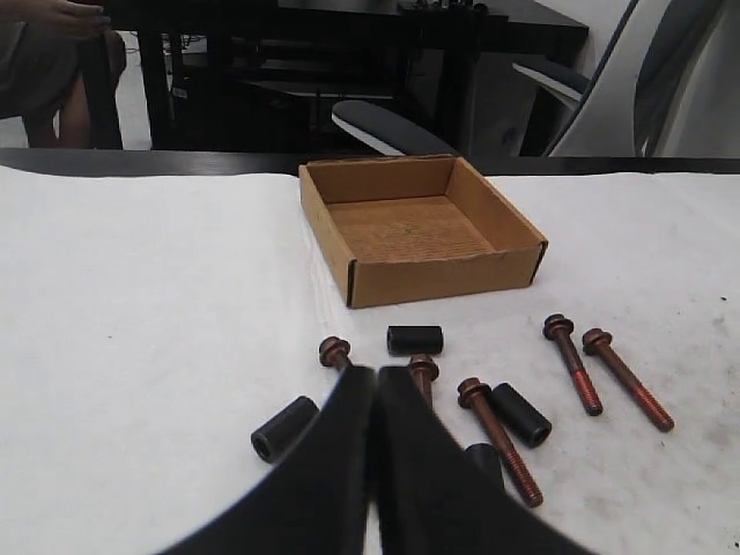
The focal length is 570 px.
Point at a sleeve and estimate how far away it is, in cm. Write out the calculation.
Pixel: (285, 428)
Opposite edges: (257, 452), (316, 406)
Apparent span = sqrt((316 - 257)^2 + (452 - 406)^2) = 75 px
Physical span ≈ 3.6 cm
Depth = focal length * physical span / apparent span = 570 * 3.6 / 75 = 27.4 cm
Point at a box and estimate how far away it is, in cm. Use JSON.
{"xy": [445, 272], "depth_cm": 38.7}
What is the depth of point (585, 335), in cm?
36.0
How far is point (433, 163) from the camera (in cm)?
52.8
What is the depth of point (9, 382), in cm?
30.3
